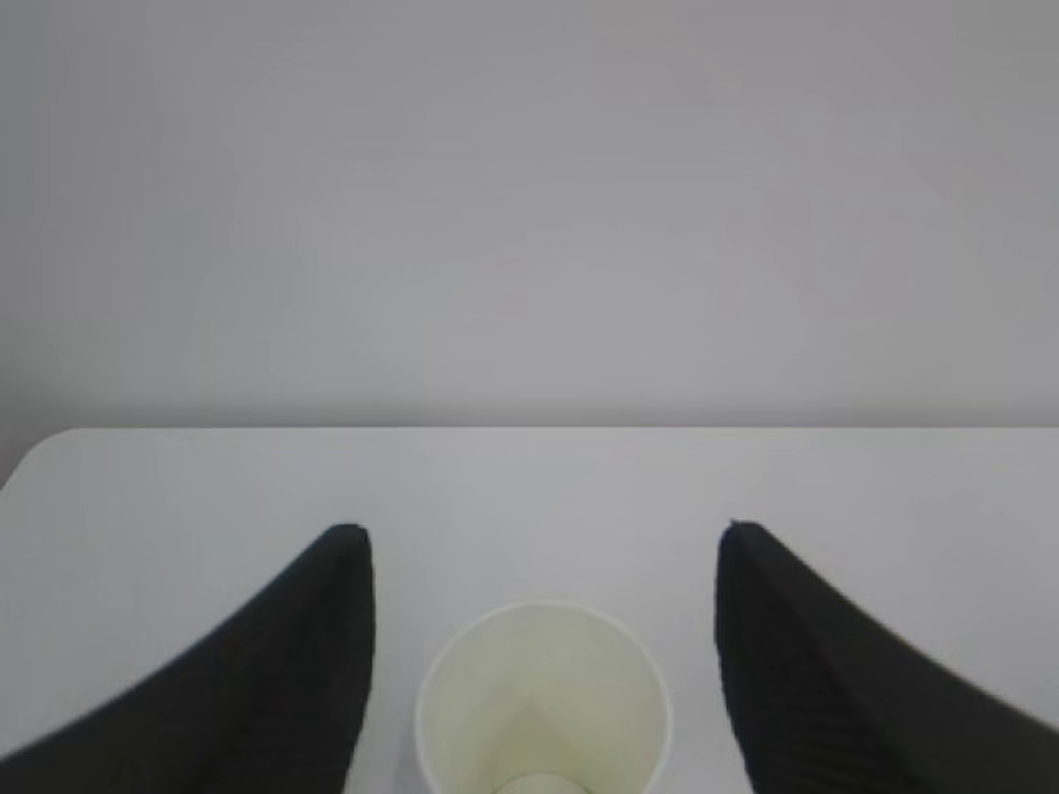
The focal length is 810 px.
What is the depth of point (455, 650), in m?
0.29
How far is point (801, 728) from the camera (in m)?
0.09
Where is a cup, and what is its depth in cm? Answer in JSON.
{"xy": [546, 702], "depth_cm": 33.6}
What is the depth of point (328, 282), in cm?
50.1
